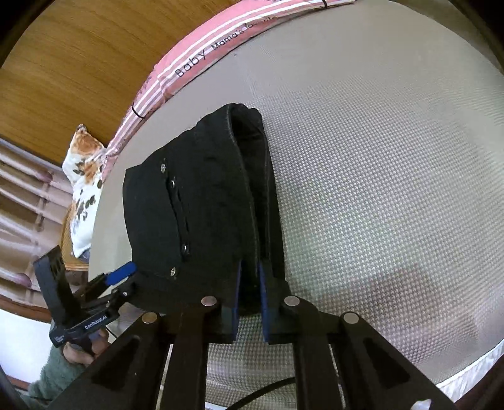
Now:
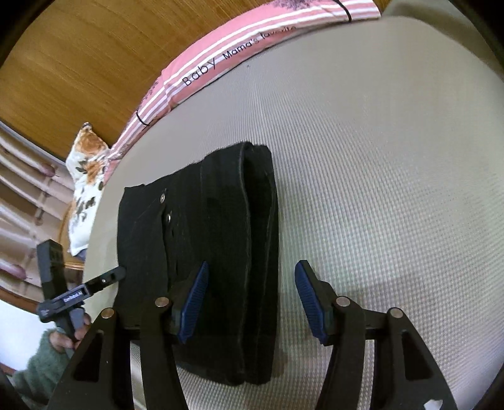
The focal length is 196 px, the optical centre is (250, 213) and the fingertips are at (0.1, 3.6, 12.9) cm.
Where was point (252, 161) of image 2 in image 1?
[241, 120]
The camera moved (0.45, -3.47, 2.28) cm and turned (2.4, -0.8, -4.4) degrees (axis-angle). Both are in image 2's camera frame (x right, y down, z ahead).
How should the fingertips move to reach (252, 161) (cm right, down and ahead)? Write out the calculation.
Match in image 1: (241, 120)
Lens distortion: too large to triangulate
Depth ~ 14.9 cm
Right of the camera ~ 0.1 cm
Down from the camera ~ -4.1 cm
Offset = (right, down, depth) - fingertips = (0.1, -4.1, 14.9) - (0.1, 3.6, 12.9) = (0.0, -7.7, 2.0) cm
Would the fingertips close on that exact spot? no
